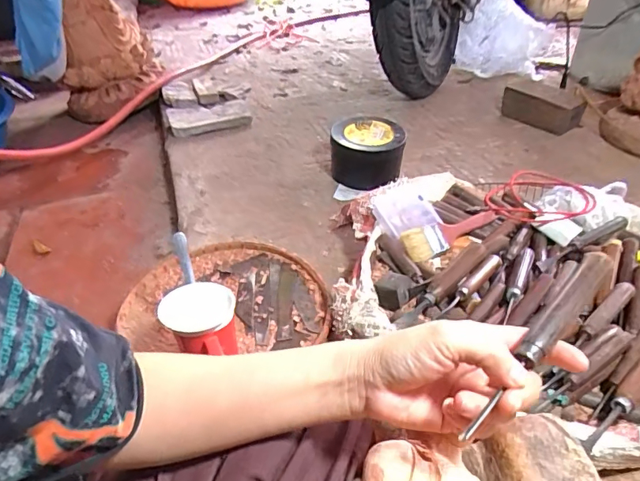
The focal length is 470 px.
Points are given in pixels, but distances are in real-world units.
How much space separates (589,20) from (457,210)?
1.076 meters

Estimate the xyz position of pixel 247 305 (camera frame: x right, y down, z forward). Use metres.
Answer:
(-0.107, 0.098, 0.695)

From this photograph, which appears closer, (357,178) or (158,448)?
(158,448)

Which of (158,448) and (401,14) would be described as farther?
(401,14)

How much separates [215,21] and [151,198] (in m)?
1.648

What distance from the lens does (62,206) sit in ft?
3.528

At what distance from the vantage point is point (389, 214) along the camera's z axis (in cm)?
75.3

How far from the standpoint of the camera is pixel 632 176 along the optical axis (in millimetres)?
1032

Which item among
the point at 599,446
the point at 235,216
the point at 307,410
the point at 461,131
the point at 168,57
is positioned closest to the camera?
the point at 307,410

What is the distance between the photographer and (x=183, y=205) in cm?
95.1

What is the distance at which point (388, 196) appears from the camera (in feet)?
2.574

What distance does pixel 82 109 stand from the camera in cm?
144.4

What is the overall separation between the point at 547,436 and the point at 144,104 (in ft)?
4.607

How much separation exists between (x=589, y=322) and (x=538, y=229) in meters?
0.216

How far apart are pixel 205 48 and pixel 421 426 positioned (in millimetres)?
1941

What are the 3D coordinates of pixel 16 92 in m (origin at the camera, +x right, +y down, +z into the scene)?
(-1.013, -0.491, 1.628)

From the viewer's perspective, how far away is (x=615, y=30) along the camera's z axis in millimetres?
1428

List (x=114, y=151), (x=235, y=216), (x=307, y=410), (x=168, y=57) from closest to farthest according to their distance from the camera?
(x=307, y=410) → (x=235, y=216) → (x=114, y=151) → (x=168, y=57)

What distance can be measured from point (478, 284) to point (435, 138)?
71.2 centimetres

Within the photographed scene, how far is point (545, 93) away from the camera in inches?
48.95

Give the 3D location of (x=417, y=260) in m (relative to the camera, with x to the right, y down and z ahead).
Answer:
(0.142, 0.031, 0.685)

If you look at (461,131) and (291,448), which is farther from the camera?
(461,131)

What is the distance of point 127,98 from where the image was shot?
143.9 cm
